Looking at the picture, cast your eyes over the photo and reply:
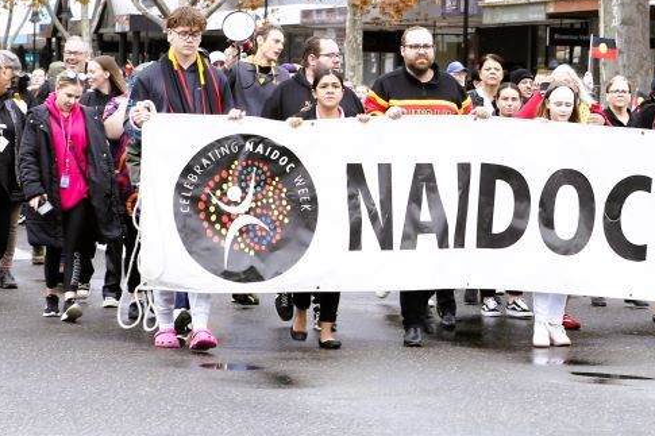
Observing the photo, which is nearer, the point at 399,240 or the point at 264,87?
the point at 399,240

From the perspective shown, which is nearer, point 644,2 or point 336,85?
point 336,85

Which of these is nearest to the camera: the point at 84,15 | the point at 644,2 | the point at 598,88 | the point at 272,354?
the point at 272,354

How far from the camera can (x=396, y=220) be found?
34.1 ft

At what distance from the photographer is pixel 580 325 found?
11.3 m

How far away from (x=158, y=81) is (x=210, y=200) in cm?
83

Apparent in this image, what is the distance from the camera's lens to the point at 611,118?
12.8 metres

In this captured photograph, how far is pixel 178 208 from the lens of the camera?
33.5 ft

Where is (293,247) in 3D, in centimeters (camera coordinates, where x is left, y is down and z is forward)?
(20, 18, 1025)

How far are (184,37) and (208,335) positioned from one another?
1788 mm

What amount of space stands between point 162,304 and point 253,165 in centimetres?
98

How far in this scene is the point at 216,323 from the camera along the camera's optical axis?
11.3m

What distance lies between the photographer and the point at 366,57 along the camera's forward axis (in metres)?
56.6

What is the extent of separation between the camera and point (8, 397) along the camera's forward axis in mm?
8339

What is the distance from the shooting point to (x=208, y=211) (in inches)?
402

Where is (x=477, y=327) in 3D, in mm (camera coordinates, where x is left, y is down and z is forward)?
(-977, 713, 11128)

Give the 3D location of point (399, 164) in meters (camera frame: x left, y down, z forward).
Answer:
(-0.44, -0.33, 10.44)

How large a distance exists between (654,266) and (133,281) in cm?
337

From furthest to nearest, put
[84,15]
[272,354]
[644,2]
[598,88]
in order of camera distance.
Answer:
1. [84,15]
2. [598,88]
3. [644,2]
4. [272,354]

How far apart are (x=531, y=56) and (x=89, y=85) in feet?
106

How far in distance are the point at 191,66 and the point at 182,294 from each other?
195 centimetres

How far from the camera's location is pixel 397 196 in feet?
34.2

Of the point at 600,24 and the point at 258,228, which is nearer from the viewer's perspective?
the point at 258,228
